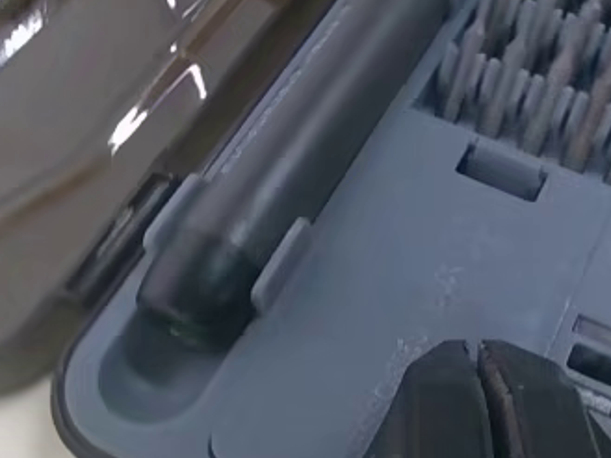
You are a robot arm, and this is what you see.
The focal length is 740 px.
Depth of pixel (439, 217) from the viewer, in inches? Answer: 4.7 inches
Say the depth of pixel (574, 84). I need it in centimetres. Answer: 13.2 centimetres
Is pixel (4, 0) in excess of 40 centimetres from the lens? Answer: no
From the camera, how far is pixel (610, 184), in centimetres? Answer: 11.8 centimetres
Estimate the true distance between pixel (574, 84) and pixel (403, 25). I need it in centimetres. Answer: 3.3 centimetres
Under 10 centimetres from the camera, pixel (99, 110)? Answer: no
